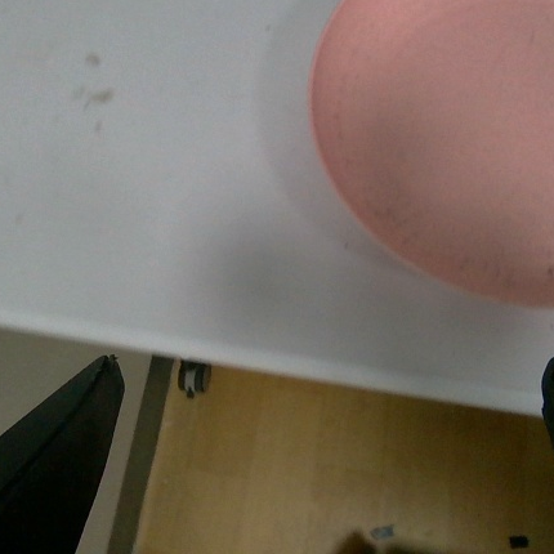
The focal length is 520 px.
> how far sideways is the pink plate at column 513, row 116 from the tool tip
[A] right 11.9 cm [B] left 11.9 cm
A
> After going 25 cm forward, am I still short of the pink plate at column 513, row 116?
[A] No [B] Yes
A
